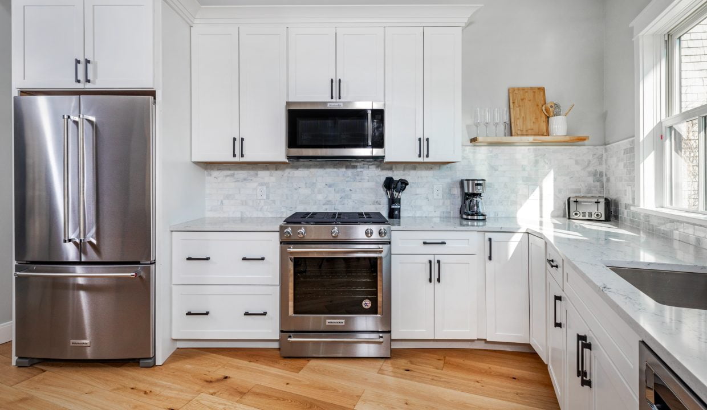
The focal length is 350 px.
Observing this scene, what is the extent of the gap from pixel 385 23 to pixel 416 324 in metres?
2.26

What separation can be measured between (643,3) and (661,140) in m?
0.92

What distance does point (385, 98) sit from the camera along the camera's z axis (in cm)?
268

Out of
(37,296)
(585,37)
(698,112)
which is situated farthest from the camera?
(585,37)

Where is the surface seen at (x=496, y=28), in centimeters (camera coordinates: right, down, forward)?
(121, -149, 293)

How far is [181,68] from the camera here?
2525mm

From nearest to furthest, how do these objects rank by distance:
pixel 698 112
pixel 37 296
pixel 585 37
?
pixel 698 112 < pixel 37 296 < pixel 585 37

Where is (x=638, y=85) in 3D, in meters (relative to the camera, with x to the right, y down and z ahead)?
(1.89, -0.79, 2.29)

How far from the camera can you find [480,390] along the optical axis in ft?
6.54

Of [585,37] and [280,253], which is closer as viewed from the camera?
[280,253]

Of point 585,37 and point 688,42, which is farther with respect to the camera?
point 585,37

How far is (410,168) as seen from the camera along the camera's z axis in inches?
118

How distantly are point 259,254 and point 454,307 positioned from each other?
1412 millimetres

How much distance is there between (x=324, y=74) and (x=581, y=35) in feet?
7.09

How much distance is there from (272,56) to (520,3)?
2.12 m

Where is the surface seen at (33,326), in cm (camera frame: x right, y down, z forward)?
(-203, 77, 219)

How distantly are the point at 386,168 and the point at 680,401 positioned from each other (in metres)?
2.47

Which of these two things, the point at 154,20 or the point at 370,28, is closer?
the point at 154,20

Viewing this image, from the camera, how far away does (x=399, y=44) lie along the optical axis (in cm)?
267

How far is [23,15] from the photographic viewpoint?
2.21m

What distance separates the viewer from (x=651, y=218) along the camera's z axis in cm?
216

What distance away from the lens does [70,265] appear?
2.17 meters

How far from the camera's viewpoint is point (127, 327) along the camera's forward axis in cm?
220
